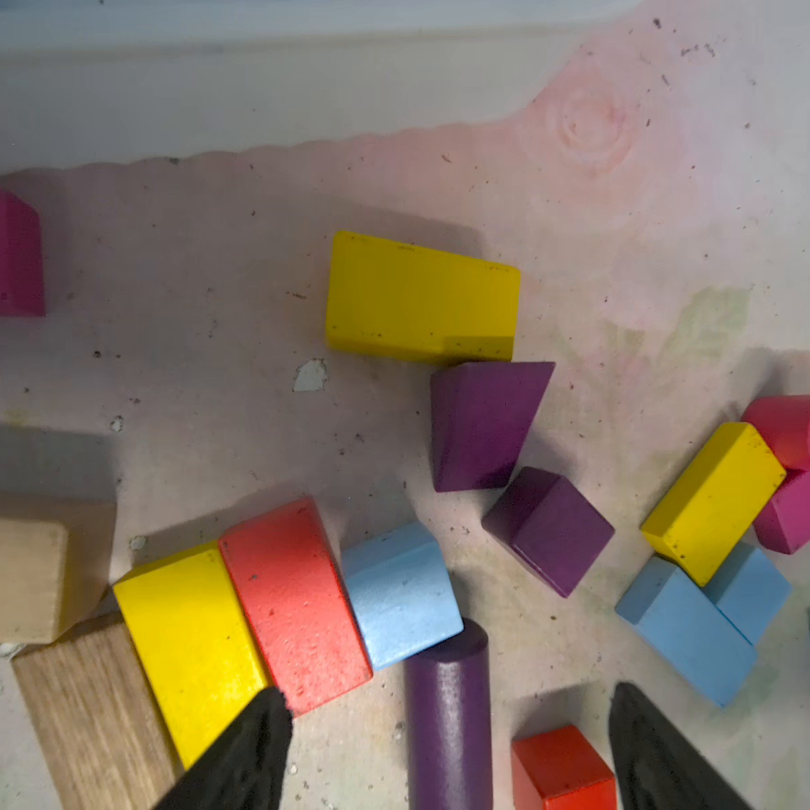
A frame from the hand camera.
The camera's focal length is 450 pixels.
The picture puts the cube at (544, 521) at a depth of 14.6 cm.
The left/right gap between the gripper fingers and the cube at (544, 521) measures 3.1 cm right.
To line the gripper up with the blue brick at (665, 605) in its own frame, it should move 8.6 cm right and 4.9 cm down.
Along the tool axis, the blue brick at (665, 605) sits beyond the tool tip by 6.8 cm.
